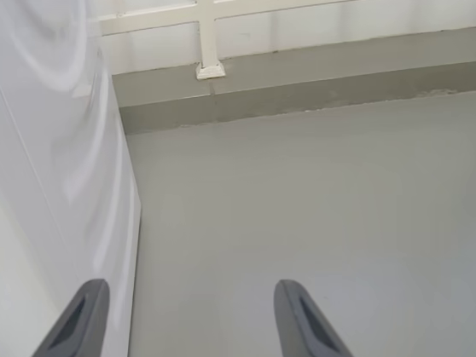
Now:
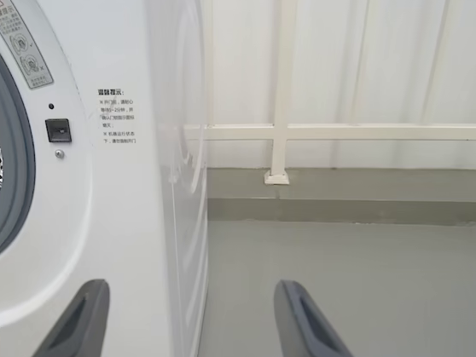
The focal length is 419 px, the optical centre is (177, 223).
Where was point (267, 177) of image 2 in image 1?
[199, 71]
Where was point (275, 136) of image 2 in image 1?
[201, 17]
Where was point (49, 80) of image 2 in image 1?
out of view
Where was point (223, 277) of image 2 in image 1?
[158, 197]
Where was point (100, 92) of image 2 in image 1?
out of view
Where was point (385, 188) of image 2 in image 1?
[334, 65]
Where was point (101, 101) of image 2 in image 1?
out of view
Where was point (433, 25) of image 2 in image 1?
out of view
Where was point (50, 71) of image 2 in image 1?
out of view
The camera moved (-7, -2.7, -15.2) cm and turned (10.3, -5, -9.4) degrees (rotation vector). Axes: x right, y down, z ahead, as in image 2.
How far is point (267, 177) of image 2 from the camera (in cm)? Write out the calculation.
Same point in image 1: (199, 71)
Lens distortion: small
With the camera's turn undone = (199, 71) rotated by (-10.3, 5, 9.4) degrees = (252, 159)
Parallax in y = 159 - 177 = -18 px
Pixels from centre = 159 - 223 = -64 px
Depth = (focal length * move down - pixels from centre * move ahead) / parallax = (419 * (-2.7) - (-64) * (-15.2)) / (-18) = (-1131.3 - 972.8) / (-18) = -2104.1 / (-18) = 116.9 cm
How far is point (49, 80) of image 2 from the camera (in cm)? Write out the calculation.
Same point in image 1: out of view, so can't triangulate
Depth ~ 35.5 cm
